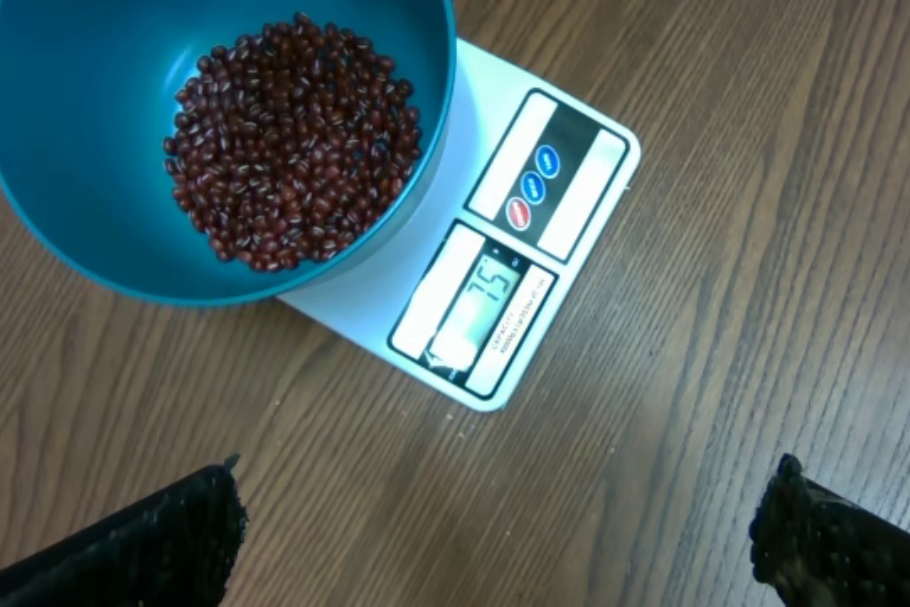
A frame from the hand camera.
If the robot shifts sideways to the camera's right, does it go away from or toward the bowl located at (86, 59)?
Away from

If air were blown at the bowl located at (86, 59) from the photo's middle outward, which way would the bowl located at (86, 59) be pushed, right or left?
Left

